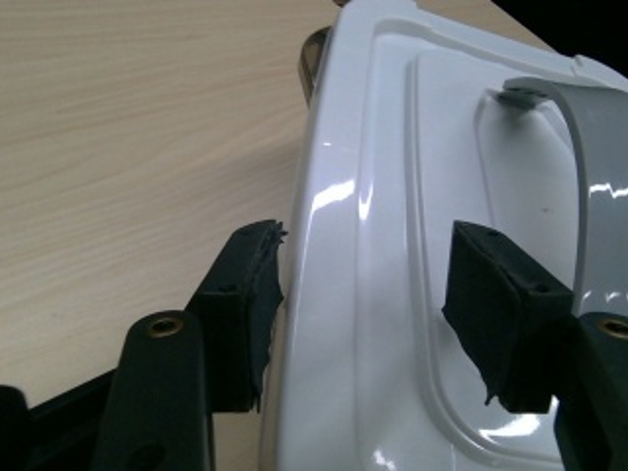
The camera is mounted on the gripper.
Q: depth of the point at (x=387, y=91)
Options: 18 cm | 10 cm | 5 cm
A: 18 cm
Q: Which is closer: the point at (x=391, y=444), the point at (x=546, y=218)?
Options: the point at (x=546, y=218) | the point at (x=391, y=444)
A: the point at (x=391, y=444)
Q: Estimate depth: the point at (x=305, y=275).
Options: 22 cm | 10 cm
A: 10 cm
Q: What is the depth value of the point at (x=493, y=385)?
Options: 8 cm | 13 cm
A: 8 cm
